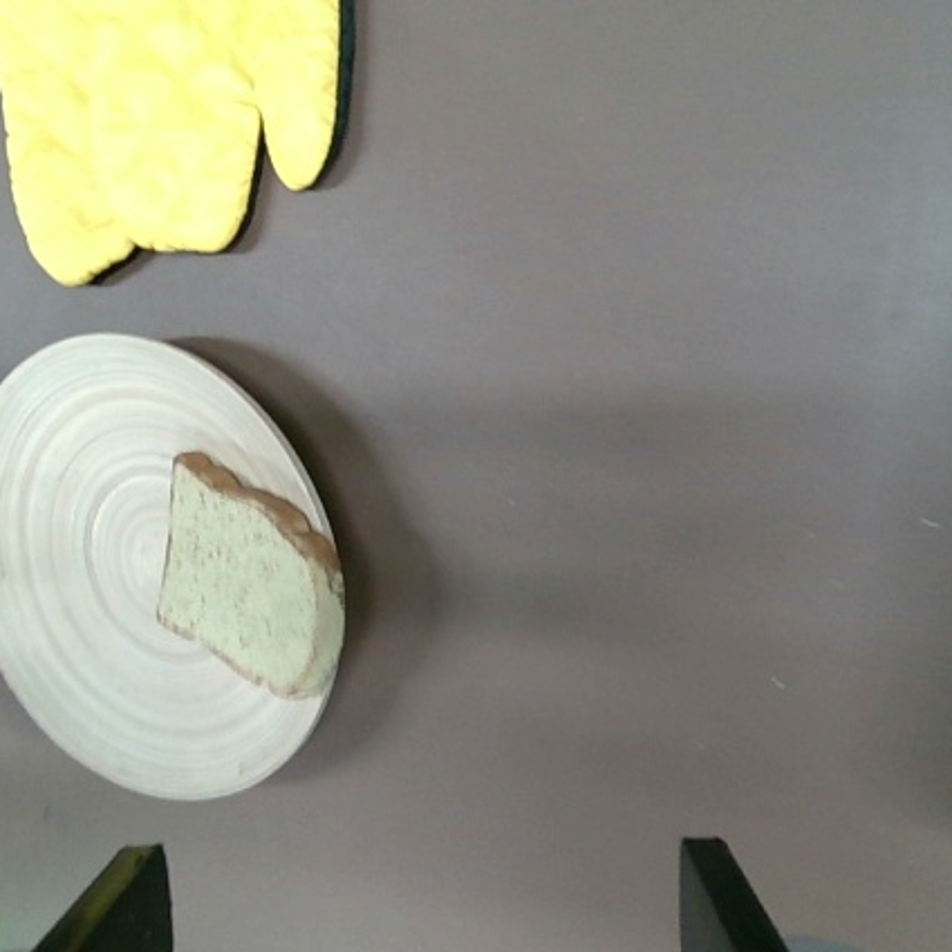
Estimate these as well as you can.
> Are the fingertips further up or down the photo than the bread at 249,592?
down
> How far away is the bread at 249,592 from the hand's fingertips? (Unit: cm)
36.1
